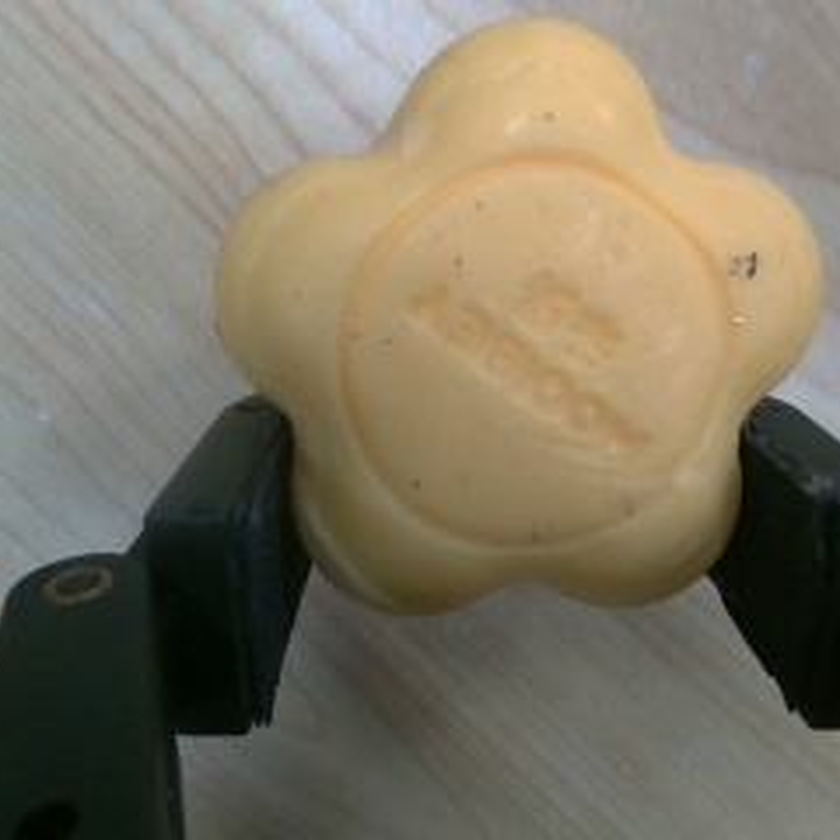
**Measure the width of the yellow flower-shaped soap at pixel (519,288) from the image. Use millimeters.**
My estimate is 54 mm.

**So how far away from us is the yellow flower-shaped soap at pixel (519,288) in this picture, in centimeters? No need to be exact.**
6 cm.

